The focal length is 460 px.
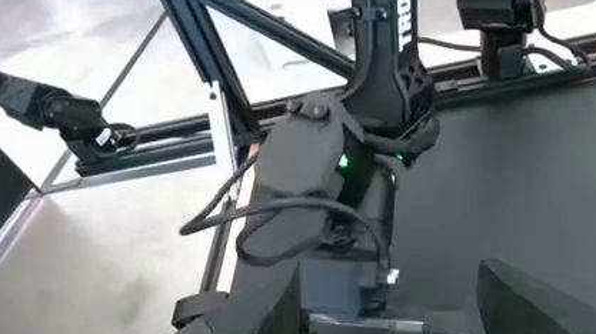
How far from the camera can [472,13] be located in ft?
1.70

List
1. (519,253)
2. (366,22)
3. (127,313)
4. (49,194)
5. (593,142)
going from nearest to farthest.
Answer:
(366,22)
(519,253)
(593,142)
(127,313)
(49,194)

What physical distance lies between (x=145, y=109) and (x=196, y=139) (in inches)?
83.49

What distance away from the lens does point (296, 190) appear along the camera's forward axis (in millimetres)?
293

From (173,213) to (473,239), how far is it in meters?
1.68

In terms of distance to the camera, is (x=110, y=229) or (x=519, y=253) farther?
(x=110, y=229)

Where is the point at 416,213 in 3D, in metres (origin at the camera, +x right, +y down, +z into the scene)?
(0.126, 0.049, 0.479)

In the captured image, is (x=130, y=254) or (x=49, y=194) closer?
(x=130, y=254)

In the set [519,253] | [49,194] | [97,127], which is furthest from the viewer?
[49,194]

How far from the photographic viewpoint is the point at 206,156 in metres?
0.68

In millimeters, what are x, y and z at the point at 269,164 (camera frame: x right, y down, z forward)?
(-18, -1, 312)

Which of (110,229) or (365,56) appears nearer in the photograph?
(365,56)

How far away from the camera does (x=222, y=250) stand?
0.53 metres

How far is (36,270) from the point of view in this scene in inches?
77.18

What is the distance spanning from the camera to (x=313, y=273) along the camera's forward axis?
287 millimetres

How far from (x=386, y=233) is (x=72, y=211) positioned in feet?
7.07

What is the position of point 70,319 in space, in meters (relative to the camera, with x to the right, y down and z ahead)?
(-0.806, 0.545, 1.689)

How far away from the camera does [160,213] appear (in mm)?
1991

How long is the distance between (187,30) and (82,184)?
6.759 ft

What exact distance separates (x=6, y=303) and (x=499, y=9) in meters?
2.05

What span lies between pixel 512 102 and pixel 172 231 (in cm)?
156.3

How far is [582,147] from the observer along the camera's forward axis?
0.47m

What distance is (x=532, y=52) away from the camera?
557 millimetres
